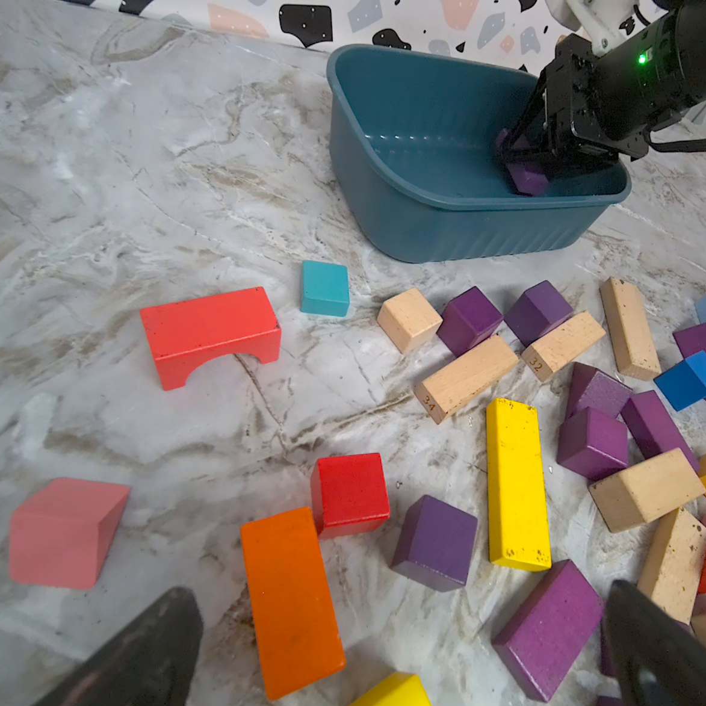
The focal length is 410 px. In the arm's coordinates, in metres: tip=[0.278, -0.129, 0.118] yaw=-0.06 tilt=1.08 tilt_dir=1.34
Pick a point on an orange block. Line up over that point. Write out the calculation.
Orange block: at (295, 618)
Spot straight below the gripper: (343, 622)
Gap right in the picture ≈ -0.018 m
Gap up in the picture ≈ 0.001 m
Picture right, in the arm's axes = (cos(yaw), sin(yaw)) = (cos(-0.06), sin(-0.06)) = (0.998, -0.060)
Picture up, in the arm's axes = (-sin(yaw), cos(yaw)) = (0.060, 0.998)
Move = gap right × picture right + gap up × picture up = -0.018 × (0.998, -0.060) + 0.001 × (0.060, 0.998) = (-0.018, 0.002) m
Goal = tip + move = (0.278, -0.129) + (-0.018, 0.002) = (0.260, -0.127) m
Distance to move = √((-0.018)² + 0.002²) = 0.018 m
Lined up before the move (within 0.02 m)? 0.018 < 0.02, so yes
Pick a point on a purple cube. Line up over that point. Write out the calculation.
Purple cube: at (439, 530)
Spot straight below the gripper: (343, 622)
Gap right in the picture ≈ 0.043 m
Gap up in the picture ≈ 0.037 m
Picture right, in the arm's axes = (cos(yaw), sin(yaw)) = (cos(-0.06), sin(-0.06)) = (0.998, -0.060)
Picture up, in the arm's axes = (-sin(yaw), cos(yaw)) = (0.060, 0.998)
Move = gap right × picture right + gap up × picture up = 0.043 × (0.998, -0.060) + 0.037 × (0.060, 0.998) = (0.045, 0.034) m
Goal = tip + move = (0.278, -0.129) + (0.045, 0.034) = (0.323, -0.095) m
Distance to move = √(0.045² + 0.034²) = 0.056 m
Lined up before the move (within 0.02 m)? 0.056 ≥ 0.02, so no
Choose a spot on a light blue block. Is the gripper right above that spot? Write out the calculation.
Light blue block: at (322, 277)
Spot straight below the gripper: (343, 622)
Gap right in the picture ≈ -0.026 m
Gap up in the picture ≈ 0.171 m
Picture right, in the arm's axes = (cos(yaw), sin(yaw)) = (cos(-0.06), sin(-0.06)) = (0.998, -0.060)
Picture up, in the arm's axes = (-sin(yaw), cos(yaw)) = (0.060, 0.998)
Move = gap right × picture right + gap up × picture up = -0.026 × (0.998, -0.060) + 0.171 × (0.060, 0.998) = (-0.016, 0.172) m
Goal = tip + move = (0.278, -0.129) + (-0.016, 0.172) = (0.262, 0.043) m
Distance to move = √((-0.016)² + 0.172²) = 0.173 m
Lined up (within 0.02 m)? 0.173 ≥ 0.02, so no
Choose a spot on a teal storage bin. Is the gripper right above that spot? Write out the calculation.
Teal storage bin: at (423, 111)
Spot straight below the gripper: (343, 622)
Gap right in the picture ≈ 0.038 m
Gap up in the picture ≈ 0.367 m
Picture right, in the arm's axes = (cos(yaw), sin(yaw)) = (cos(-0.06), sin(-0.06)) = (0.998, -0.060)
Picture up, in the arm's axes = (-sin(yaw), cos(yaw)) = (0.060, 0.998)
Move = gap right × picture right + gap up × picture up = 0.038 × (0.998, -0.060) + 0.367 × (0.060, 0.998) = (0.060, 0.364) m
Goal = tip + move = (0.278, -0.129) + (0.060, 0.364) = (0.338, 0.235) m
Distance to move = √(0.060² + 0.364²) = 0.369 m
Lined up (within 0.02 m)? 0.369 ≥ 0.02, so no
